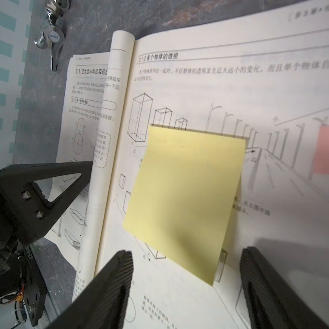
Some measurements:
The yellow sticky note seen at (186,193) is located 4 cm from the end effector's fingertips.
